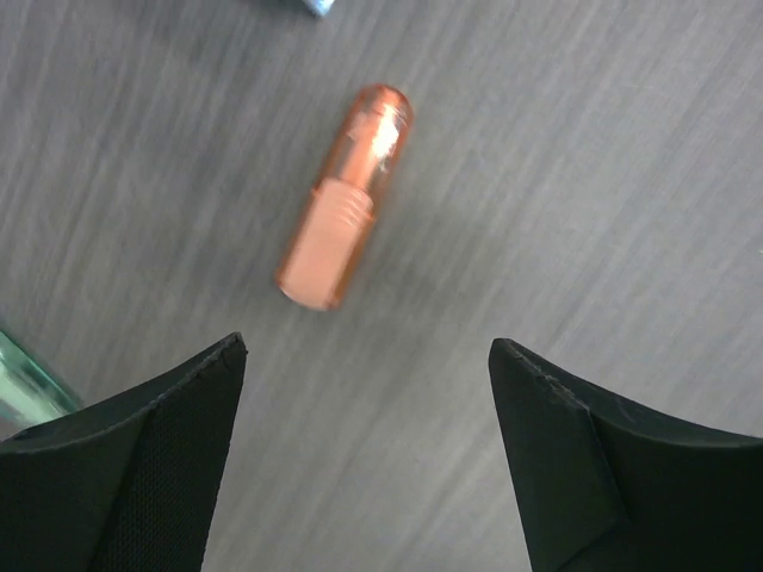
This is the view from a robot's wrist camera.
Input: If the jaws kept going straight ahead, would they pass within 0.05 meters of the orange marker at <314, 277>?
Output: yep
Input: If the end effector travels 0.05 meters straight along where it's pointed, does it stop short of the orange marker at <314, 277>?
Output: nope
